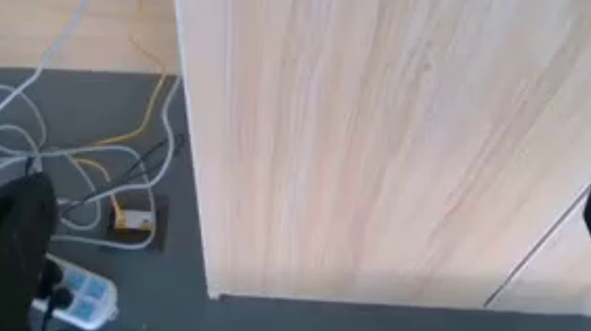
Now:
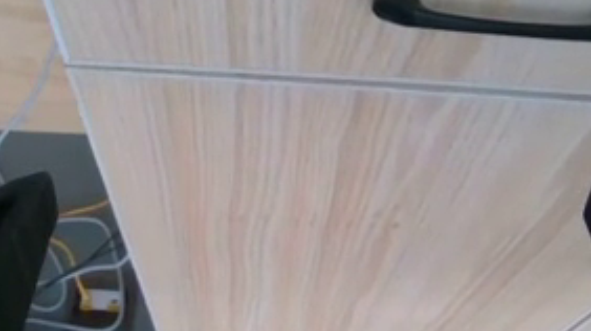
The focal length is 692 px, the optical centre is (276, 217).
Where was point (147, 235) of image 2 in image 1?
[206, 87]
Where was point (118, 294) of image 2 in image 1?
[149, 214]
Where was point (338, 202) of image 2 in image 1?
[379, 35]
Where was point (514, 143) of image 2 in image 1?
out of view
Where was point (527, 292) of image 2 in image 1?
[539, 150]
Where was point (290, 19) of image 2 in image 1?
out of view
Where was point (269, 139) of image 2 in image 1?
out of view
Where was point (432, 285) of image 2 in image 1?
[455, 144]
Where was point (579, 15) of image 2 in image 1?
out of view
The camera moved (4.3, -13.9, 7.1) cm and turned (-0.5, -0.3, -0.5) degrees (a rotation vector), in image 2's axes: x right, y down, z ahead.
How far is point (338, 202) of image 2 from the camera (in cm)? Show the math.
Match in image 1: (379, 35)
Lens distortion: small
Without the rotation = (379, 35) rotated by (0.5, 0.3, 0.5) degrees = (385, 29)
Shift in y = 29 - 202 = -173 px
Pixels from centre = 29 - 217 = -188 px
Depth = (focal length · move down - pixels from centre · move ahead) / shift = (692 · (-13.9) - (-188) · 7.1) / (-173) = (-9618.8 - (-1334.8)) / (-173) = -8284 / (-173) = 47.9 cm
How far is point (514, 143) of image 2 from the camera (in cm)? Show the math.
Match in image 1: out of view, so can't triangulate
Depth by eye ≈ 41.3 cm
